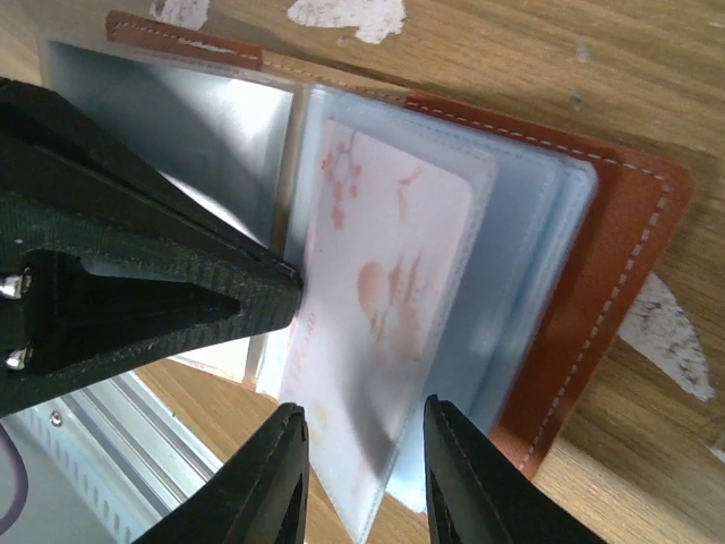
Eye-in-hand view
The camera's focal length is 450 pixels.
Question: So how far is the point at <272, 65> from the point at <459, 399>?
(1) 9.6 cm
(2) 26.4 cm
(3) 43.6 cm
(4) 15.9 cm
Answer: 1

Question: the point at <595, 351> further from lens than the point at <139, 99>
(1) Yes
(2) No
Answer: 2

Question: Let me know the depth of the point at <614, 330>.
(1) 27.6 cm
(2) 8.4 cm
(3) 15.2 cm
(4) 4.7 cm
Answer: 2

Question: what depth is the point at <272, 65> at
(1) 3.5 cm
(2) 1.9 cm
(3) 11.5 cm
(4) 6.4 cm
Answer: 3

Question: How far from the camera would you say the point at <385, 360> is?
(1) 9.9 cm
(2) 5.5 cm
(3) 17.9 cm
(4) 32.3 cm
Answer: 1

